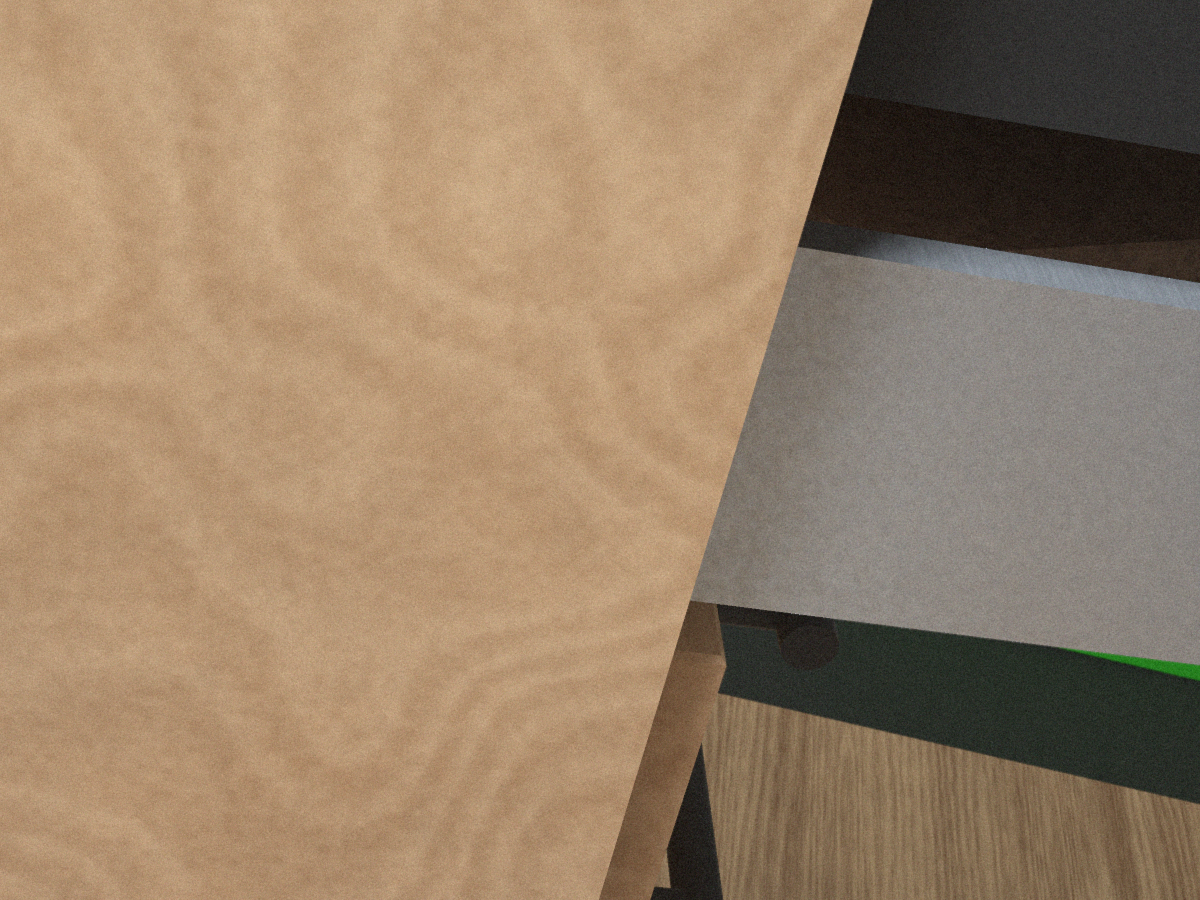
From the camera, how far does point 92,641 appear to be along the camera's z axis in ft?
0.90

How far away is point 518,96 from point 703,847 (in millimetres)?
235

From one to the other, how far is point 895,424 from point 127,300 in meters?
0.11

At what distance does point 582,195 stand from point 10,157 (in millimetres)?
67

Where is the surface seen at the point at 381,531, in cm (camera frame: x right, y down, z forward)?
(-2.9, 1.1, 26.6)

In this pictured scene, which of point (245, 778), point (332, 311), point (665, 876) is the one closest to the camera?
point (332, 311)

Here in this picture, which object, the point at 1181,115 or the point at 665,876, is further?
the point at 665,876

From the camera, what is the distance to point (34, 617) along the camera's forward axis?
272 mm

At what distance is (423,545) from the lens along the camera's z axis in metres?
0.27

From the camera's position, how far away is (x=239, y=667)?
0.915ft

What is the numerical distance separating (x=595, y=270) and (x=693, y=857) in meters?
0.21

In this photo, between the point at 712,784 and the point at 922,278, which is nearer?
the point at 922,278

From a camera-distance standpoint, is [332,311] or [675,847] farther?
[675,847]

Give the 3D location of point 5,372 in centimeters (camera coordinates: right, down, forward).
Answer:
(-7.5, -1.0, 24.8)

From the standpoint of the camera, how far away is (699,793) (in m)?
0.44

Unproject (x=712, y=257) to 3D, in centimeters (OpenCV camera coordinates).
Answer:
(1.4, -2.4, 24.4)

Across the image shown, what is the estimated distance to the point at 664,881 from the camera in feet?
1.97

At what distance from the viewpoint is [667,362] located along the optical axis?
0.25m

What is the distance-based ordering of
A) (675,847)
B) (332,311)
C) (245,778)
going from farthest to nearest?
(675,847) → (245,778) → (332,311)

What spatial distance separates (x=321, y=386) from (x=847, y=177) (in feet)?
0.31

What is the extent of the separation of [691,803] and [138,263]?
0.763 feet

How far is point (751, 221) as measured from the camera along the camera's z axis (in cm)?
24.1

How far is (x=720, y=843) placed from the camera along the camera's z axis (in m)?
0.62
